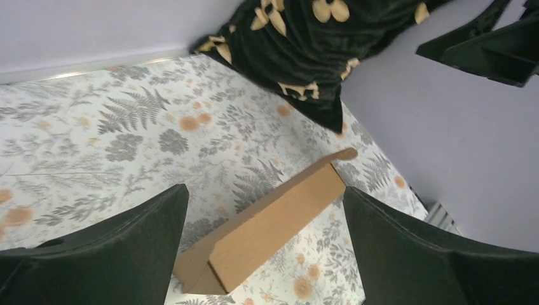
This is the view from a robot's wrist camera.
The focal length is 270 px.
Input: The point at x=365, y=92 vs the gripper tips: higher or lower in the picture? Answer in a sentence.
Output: The point at x=365, y=92 is higher in the picture.
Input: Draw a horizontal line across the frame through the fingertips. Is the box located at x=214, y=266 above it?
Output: No.
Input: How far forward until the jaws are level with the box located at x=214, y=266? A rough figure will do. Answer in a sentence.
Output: The forward distance from the fingertips along the gripper's pointing direction to the box located at x=214, y=266 is 2 cm.
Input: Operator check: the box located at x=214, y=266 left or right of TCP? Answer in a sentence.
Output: To center on the box located at x=214, y=266, the arm must translate left.
